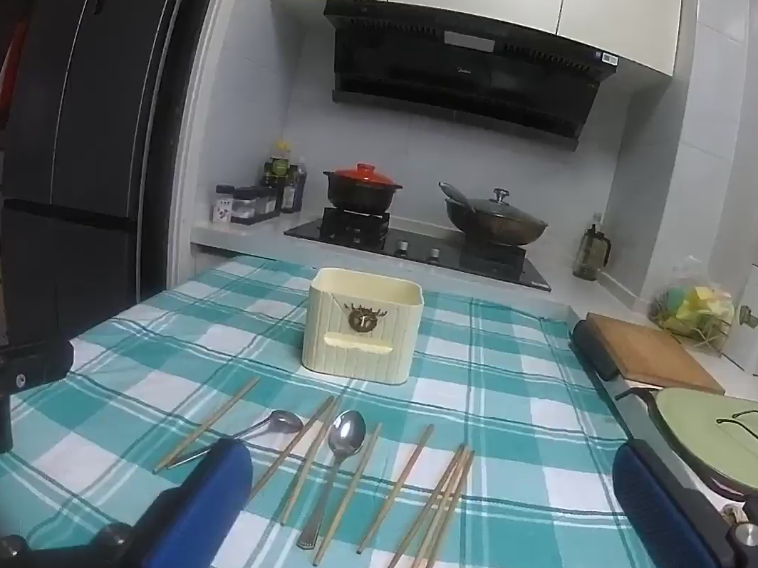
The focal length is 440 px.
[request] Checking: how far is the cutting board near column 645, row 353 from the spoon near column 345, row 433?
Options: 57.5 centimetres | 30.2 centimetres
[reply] 57.5 centimetres
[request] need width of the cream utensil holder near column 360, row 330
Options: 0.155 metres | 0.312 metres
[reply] 0.155 metres
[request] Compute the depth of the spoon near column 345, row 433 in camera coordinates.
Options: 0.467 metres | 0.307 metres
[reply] 0.467 metres
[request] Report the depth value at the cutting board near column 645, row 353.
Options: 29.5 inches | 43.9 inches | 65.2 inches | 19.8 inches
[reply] 29.5 inches
